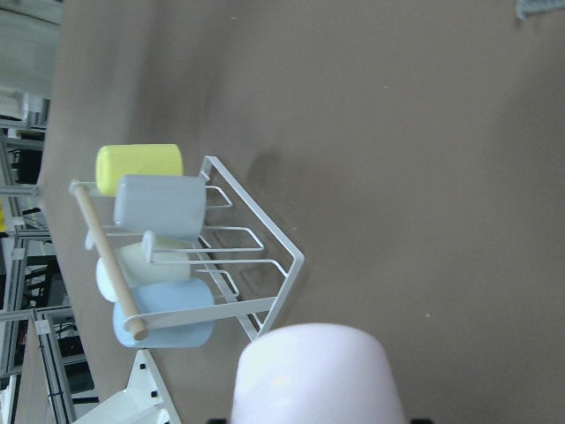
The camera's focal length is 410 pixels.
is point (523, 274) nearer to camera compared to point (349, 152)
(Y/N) Y
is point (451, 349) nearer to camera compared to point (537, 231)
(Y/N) N
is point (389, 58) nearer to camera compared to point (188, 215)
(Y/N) Y
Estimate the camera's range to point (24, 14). approx. 1672 millimetres
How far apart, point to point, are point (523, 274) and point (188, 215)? approx. 304 millimetres
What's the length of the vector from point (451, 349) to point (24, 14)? approx. 2029 millimetres
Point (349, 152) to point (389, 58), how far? approx. 89 millimetres
